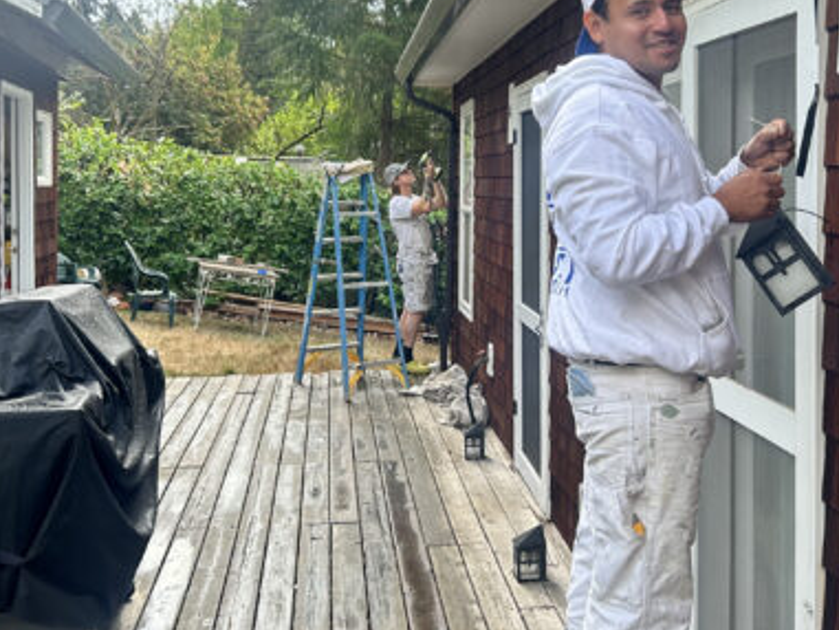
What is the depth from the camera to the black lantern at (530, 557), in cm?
376.0
